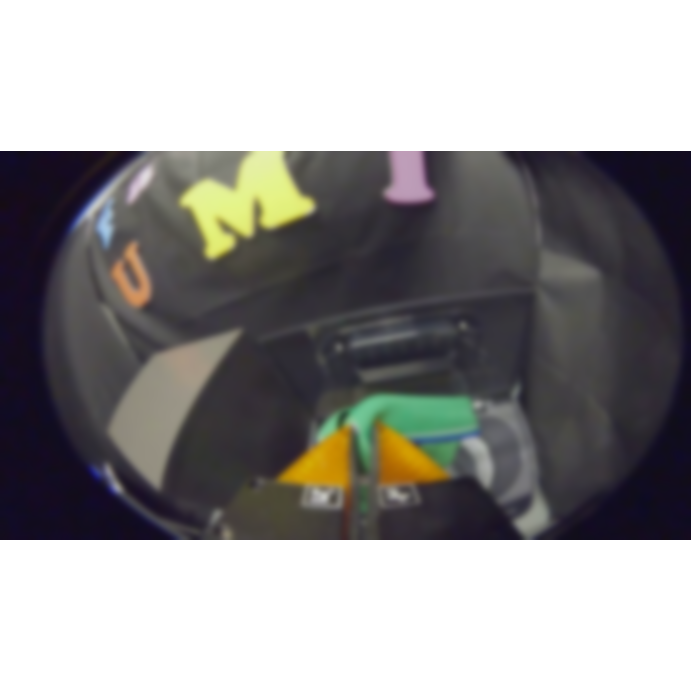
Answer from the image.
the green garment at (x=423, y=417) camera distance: 13.5cm
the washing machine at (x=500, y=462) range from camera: 24.1cm
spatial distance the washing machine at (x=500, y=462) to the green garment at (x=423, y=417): 29.4cm
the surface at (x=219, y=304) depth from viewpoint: 63.2cm
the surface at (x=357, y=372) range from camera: 29.7cm
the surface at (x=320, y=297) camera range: 63.6cm
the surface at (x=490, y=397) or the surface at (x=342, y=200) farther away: The surface at (x=342, y=200)
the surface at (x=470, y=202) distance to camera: 37.2cm
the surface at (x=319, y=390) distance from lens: 34.7cm
